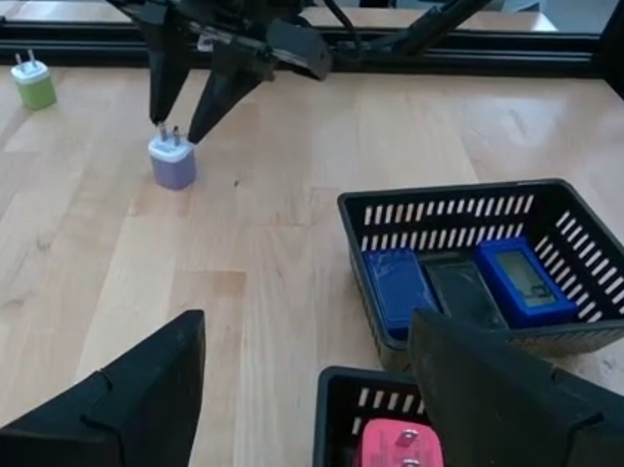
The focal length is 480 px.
Distance from the claw tips to the green charger is estimated at 17.3 inches.
